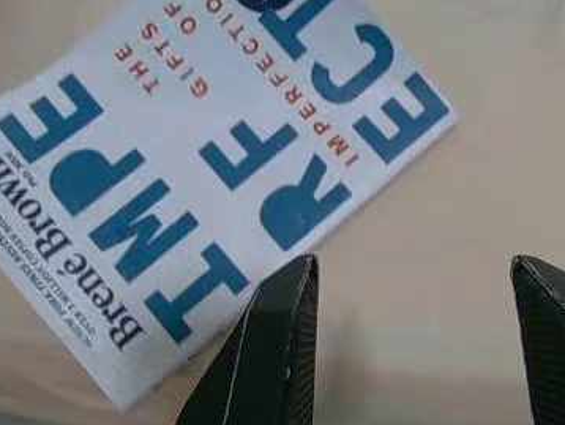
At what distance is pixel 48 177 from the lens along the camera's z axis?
0.300 meters

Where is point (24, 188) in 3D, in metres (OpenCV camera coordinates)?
(-0.114, -0.011, 0.299)

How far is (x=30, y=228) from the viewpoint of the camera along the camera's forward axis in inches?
11.62

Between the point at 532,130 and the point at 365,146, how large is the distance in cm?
8.2

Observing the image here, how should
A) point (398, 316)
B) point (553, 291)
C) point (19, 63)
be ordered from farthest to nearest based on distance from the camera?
point (19, 63), point (398, 316), point (553, 291)

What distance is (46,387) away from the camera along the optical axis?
0.339 meters

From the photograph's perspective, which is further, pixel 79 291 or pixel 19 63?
pixel 19 63

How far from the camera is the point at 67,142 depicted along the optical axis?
0.304m

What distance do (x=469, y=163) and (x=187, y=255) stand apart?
13.6 cm

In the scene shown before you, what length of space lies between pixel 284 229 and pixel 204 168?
0.152ft

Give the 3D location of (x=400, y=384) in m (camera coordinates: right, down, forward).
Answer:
(0.052, 0.075, 0.277)

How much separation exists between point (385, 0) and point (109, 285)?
0.648 ft

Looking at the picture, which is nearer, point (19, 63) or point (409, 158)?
point (409, 158)

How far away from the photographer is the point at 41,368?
1.081 feet

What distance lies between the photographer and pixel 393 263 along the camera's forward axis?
0.932 feet

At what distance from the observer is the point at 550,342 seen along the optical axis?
90mm

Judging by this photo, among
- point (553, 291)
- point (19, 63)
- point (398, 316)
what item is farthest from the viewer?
point (19, 63)

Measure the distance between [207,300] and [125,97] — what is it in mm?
102

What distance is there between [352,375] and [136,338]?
0.310ft

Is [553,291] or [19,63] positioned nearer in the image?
[553,291]

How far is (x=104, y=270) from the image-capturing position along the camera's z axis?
0.292 meters

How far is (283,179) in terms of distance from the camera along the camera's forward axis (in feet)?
0.959

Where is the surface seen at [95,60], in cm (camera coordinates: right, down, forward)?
(-8.7, -7.1, 30.9)
